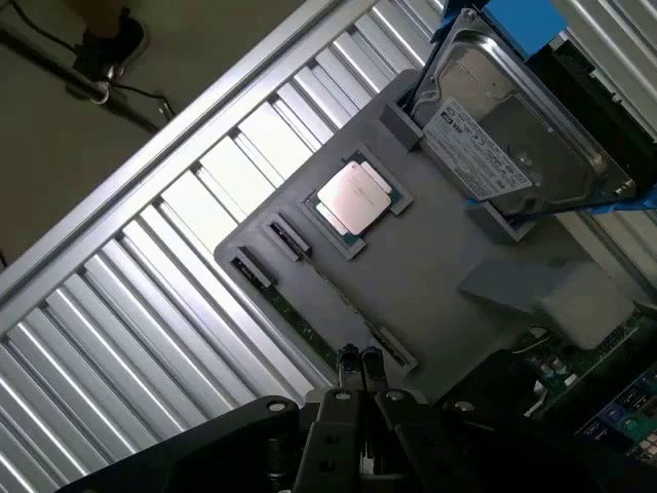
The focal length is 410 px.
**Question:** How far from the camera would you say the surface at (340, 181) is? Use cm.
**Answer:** Roughly 28.7 cm

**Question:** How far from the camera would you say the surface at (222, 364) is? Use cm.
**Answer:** Roughly 30.7 cm

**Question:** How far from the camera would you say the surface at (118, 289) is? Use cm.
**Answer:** Roughly 30.8 cm

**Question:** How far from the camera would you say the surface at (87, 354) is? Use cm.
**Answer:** Roughly 31.0 cm

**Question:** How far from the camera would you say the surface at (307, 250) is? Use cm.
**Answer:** Roughly 29.9 cm

